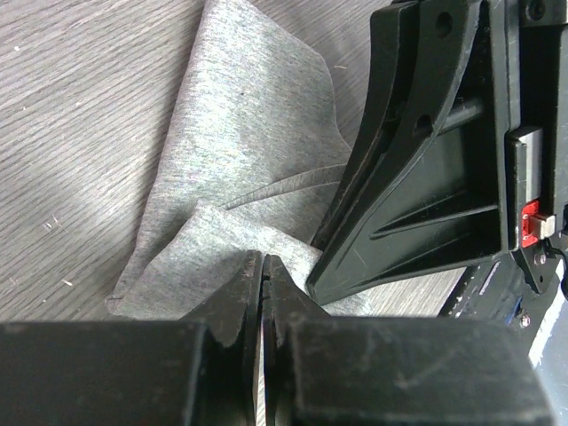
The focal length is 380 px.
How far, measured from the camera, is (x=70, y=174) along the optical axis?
0.455 feet

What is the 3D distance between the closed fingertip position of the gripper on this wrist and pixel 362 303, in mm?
51

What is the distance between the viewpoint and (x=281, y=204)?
0.18 m

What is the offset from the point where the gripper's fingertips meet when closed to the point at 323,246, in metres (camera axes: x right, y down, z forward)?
(0.026, -0.005, 0.016)

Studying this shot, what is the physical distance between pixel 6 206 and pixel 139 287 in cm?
5.3

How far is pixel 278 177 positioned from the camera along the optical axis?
0.613 ft

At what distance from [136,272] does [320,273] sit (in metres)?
0.07

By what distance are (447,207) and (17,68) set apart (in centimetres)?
16.8

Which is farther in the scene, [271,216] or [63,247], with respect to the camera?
[271,216]

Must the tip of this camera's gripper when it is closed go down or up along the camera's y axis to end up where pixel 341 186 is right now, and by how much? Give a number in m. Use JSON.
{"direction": "up", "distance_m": 0.030}

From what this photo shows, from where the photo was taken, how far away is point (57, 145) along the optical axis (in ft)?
0.45

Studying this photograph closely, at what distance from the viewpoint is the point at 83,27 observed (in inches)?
5.64

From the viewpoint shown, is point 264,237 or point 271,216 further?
point 271,216

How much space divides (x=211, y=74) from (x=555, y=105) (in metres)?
0.13

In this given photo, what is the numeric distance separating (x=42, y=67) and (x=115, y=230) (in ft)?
0.21

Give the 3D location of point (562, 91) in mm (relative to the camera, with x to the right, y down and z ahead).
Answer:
(90, -39, 127)

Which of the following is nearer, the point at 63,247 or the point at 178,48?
the point at 63,247

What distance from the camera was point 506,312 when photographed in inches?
12.55

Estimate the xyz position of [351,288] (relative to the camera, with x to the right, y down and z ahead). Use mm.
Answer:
(28, 32, 161)

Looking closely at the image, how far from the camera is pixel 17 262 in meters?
0.13

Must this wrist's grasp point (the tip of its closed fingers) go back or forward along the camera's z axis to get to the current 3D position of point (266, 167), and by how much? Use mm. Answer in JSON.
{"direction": "forward", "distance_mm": 34}

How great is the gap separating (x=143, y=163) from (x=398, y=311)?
0.582 feet

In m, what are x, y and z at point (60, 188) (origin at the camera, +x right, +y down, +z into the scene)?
(-0.082, -0.009, 0.137)

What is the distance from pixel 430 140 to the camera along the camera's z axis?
5.29 inches

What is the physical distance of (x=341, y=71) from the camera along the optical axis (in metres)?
0.22
